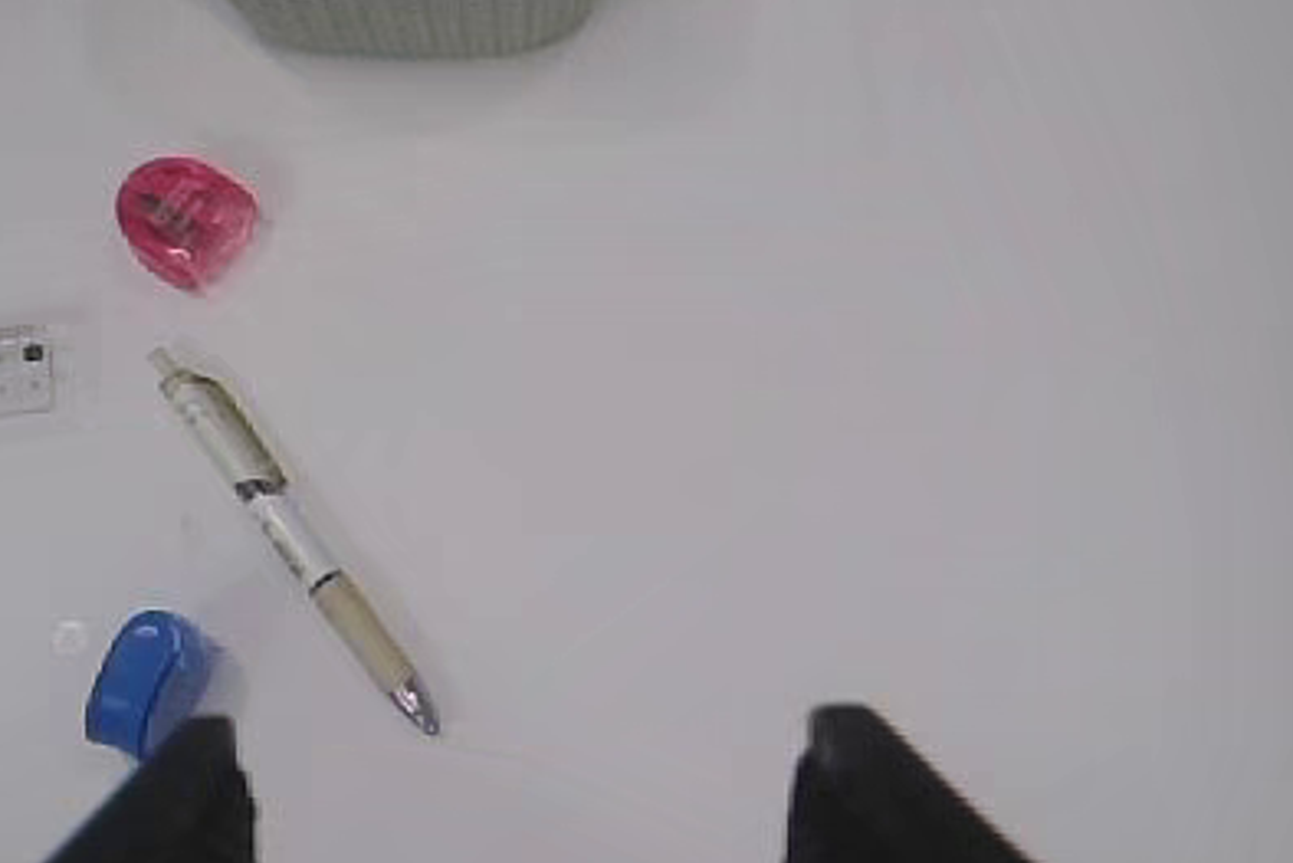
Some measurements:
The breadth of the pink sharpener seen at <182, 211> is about 4.2 centimeters.
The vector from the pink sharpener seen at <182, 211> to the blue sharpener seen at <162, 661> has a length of 15.1 centimeters.
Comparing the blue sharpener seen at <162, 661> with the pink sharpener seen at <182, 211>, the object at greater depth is the pink sharpener.
